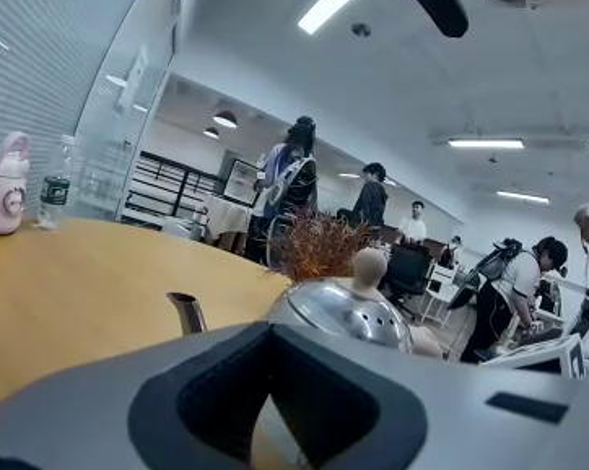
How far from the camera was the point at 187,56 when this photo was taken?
102.79 inches

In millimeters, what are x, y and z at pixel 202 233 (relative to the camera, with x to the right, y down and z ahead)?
(-1222, -7, 3134)

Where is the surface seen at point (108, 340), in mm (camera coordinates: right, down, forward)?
(-228, 140, 249)

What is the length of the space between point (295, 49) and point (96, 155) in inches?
135.14

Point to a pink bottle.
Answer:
(2, 194)

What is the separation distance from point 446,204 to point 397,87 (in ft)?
10.88

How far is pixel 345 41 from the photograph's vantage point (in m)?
3.04

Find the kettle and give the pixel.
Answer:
[340,311]

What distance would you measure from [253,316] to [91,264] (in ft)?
1.12

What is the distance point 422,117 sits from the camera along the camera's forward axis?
4344 mm

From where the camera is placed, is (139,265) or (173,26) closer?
(139,265)

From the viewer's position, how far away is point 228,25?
2707 millimetres

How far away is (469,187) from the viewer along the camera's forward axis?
564.0 centimetres

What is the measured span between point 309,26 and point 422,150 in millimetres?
3966

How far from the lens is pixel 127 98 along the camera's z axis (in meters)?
1.44

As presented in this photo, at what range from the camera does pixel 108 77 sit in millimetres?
949

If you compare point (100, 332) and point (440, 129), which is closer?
point (100, 332)

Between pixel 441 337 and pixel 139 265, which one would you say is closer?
pixel 139 265

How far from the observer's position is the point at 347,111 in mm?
3998
